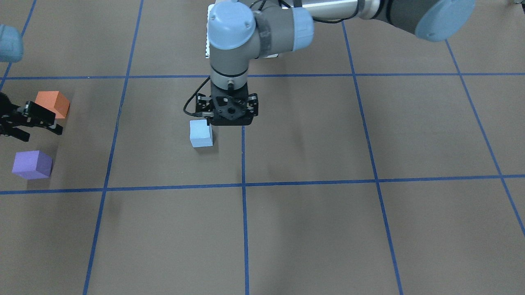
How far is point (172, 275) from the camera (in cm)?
72.7
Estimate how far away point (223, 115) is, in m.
0.548
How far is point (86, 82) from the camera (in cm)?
96.0
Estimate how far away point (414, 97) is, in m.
1.002
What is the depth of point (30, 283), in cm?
70.3
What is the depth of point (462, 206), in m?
0.841
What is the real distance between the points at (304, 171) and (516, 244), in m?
0.625
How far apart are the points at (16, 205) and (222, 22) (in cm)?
78.8
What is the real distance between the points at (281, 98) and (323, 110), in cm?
14.7
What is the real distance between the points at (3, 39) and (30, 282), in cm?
57.1
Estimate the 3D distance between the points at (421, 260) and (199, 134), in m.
0.715
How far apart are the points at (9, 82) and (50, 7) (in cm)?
35.8
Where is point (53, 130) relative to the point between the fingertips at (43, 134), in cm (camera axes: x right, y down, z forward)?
4.5, -0.9, -2.9
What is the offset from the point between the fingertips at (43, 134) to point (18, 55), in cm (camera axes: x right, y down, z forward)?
0.6, -16.1, -7.4
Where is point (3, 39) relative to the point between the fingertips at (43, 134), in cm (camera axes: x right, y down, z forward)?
0.4, -18.2, -10.6
